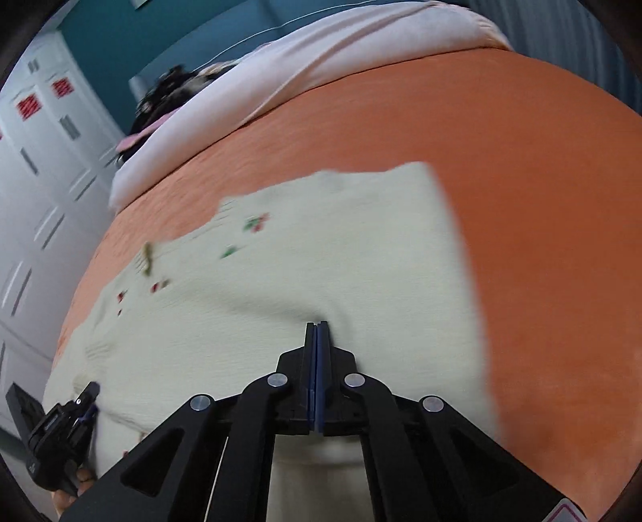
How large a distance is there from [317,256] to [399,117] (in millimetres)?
228

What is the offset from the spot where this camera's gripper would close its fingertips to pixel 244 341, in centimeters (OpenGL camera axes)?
(-4.4, -0.5, 0.0)

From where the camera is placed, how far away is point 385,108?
28.2cm

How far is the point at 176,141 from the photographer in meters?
0.514

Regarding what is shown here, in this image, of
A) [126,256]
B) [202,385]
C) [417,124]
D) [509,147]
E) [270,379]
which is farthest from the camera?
[126,256]

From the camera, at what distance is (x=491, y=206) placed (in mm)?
130

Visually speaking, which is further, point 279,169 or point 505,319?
point 279,169

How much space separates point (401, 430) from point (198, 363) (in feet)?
0.414

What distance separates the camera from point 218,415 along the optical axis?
6.5 cm

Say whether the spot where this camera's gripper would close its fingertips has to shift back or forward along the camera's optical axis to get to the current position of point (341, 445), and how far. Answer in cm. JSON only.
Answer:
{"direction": "back", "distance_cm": 4.3}

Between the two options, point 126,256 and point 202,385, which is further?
point 126,256

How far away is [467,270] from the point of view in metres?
0.113

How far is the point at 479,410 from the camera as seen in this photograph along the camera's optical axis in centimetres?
7.4

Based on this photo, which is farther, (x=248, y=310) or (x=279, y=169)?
(x=279, y=169)

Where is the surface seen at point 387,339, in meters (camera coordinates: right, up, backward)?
(0.029, -0.032, -0.105)

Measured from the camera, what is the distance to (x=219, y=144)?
508 millimetres

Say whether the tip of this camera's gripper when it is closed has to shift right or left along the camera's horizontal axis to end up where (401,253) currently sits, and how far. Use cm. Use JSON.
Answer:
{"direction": "right", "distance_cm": 4.0}

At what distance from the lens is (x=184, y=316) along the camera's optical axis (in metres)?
0.160

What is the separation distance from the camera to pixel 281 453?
0.091m

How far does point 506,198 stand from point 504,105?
0.209 metres

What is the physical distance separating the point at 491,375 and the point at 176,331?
195mm

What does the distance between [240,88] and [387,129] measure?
18.67 inches

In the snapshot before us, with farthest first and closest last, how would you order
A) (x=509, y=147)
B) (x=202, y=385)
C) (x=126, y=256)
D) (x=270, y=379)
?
1. (x=126, y=256)
2. (x=509, y=147)
3. (x=202, y=385)
4. (x=270, y=379)

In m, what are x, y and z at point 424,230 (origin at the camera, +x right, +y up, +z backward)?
(0.057, 0.021, -0.129)

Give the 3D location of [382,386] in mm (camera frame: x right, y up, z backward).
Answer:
(20, -40, -75)

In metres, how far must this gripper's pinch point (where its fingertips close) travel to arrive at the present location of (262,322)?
0.035

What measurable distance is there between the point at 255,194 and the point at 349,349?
0.543 feet
